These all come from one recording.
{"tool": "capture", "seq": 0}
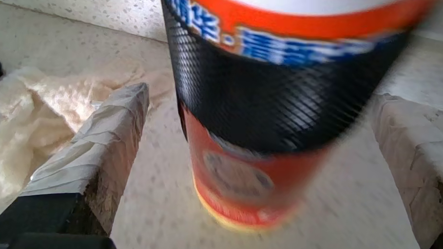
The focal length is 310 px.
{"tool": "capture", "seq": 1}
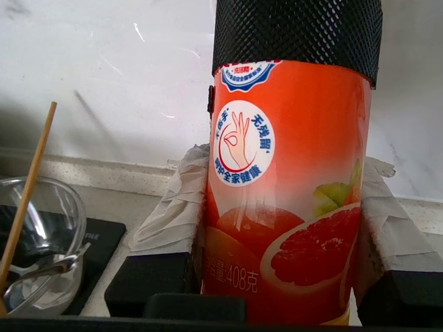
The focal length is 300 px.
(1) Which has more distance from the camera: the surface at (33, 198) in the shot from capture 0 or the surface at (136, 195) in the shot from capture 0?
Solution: surface at (136, 195) in the shot from capture 0
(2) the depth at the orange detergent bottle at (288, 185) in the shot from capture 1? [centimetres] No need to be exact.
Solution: 9
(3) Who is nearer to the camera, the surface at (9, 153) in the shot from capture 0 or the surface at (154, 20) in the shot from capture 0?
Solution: surface at (9, 153) in the shot from capture 0
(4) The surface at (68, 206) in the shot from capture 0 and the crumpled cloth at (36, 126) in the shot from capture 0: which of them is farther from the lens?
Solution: crumpled cloth at (36, 126) in the shot from capture 0
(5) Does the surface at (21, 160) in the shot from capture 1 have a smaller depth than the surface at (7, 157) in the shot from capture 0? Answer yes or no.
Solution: No
